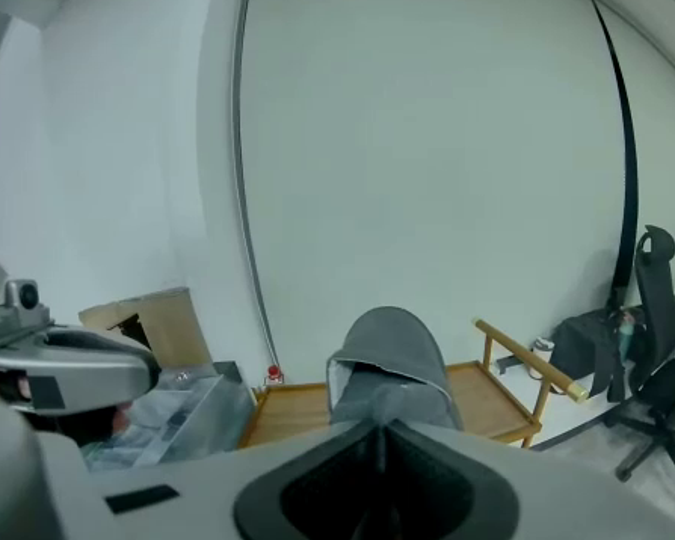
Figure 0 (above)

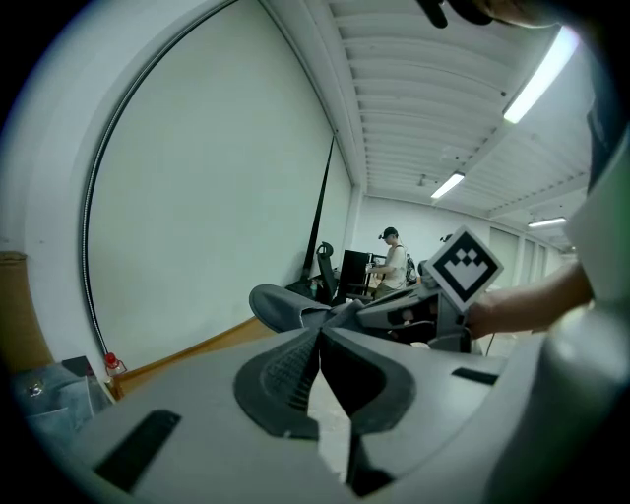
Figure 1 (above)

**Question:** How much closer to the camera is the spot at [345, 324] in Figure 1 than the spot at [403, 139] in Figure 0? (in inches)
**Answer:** 17.4 inches.

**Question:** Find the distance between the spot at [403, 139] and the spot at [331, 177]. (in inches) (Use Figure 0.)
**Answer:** About 9.9 inches.

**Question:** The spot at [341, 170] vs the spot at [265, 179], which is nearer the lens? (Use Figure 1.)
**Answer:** The spot at [265, 179].

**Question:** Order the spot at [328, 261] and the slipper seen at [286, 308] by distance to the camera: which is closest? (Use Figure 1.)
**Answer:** The slipper seen at [286, 308].

